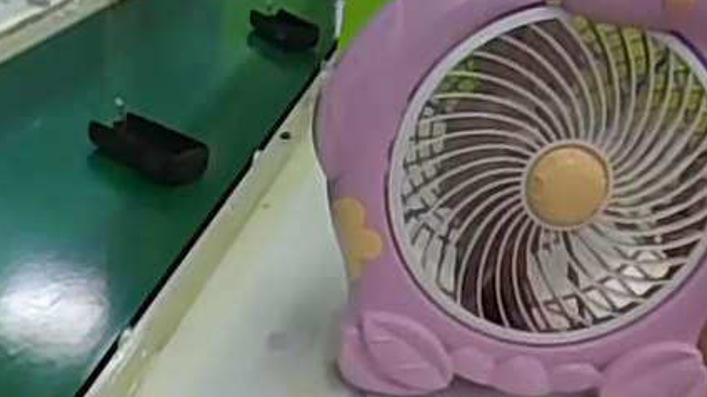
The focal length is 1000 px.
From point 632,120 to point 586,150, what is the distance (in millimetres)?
33

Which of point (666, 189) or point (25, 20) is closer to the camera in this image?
point (666, 189)

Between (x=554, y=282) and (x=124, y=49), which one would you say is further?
(x=124, y=49)

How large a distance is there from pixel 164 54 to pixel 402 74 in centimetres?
85.3

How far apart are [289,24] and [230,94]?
15.9 cm

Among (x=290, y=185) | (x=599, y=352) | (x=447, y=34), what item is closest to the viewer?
(x=447, y=34)

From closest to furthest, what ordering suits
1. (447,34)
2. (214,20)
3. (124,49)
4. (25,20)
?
1. (447,34)
2. (25,20)
3. (124,49)
4. (214,20)

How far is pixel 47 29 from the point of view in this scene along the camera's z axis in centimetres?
115.1

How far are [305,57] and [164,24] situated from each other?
0.771 feet

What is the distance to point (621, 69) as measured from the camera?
0.517 m

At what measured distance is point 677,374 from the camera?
0.572m

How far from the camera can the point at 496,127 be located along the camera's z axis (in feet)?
1.747

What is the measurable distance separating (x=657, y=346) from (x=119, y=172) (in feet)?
1.532

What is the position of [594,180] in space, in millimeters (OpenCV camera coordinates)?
(125, -9, 536)

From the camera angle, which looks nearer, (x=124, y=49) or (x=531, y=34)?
(x=531, y=34)

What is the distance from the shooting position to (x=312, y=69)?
119.4 cm

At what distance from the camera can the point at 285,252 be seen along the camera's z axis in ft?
2.295

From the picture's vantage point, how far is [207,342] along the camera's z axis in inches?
22.92

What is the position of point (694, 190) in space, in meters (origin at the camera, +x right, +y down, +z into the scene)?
(0.185, -0.004, 0.564)

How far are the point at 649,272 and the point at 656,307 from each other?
0.020 m

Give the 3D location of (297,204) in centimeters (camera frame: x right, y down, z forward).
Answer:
(-4.3, 0.4, 76.8)

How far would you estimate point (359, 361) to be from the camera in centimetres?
55.4

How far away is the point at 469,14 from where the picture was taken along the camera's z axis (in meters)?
0.516
